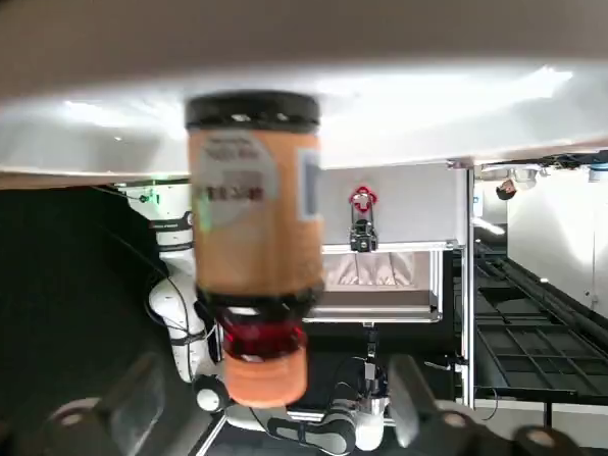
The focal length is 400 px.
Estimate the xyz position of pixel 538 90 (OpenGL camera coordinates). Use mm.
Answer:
(74, 44, -126)

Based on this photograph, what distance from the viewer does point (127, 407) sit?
10.9 centimetres

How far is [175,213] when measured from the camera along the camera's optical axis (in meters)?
1.171

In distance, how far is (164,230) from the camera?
1179 millimetres

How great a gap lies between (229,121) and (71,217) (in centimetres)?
106.8

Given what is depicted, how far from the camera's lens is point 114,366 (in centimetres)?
110.1

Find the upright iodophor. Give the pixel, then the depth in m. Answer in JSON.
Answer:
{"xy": [254, 244], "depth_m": 0.117}

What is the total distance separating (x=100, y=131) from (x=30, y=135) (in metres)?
0.032

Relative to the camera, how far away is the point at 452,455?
82 millimetres

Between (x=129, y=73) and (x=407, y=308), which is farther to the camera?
(x=407, y=308)

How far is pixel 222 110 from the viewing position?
114 mm

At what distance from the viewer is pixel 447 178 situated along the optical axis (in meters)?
0.476

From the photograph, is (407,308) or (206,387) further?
(206,387)

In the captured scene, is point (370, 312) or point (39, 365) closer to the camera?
point (370, 312)

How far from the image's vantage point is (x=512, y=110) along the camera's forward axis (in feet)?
0.489

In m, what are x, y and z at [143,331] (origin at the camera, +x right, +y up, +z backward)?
(-0.498, -0.320, -1.212)

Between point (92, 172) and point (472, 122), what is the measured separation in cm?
15.9

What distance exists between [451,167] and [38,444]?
0.455 m
